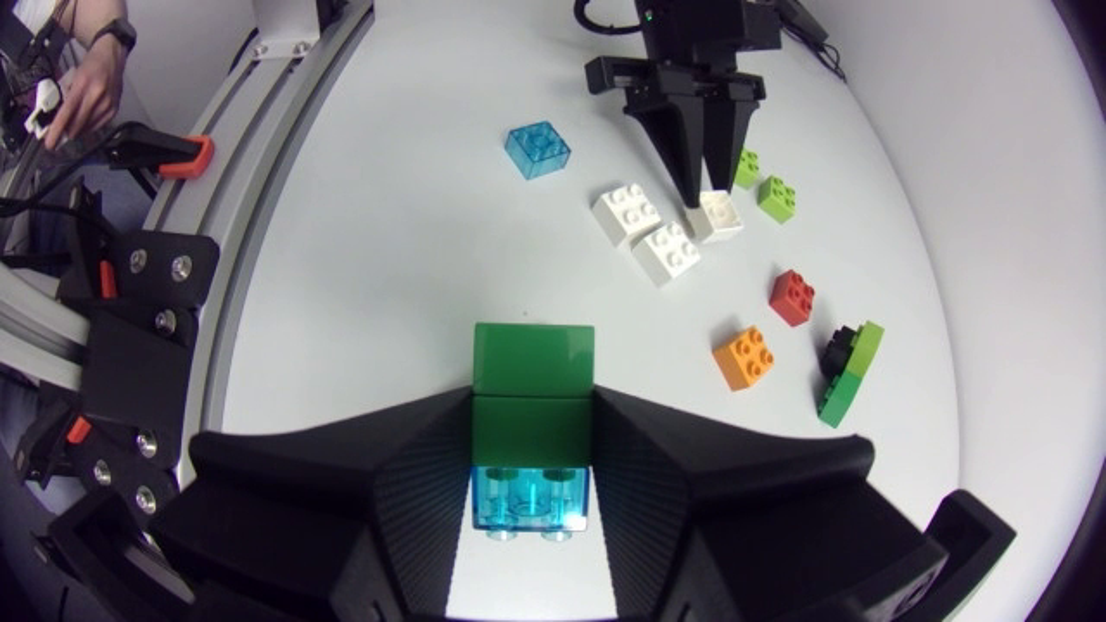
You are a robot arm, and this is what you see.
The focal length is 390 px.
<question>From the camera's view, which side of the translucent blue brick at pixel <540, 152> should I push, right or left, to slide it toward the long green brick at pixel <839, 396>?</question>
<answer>left</answer>
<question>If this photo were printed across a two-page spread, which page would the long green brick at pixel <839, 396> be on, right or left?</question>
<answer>right</answer>
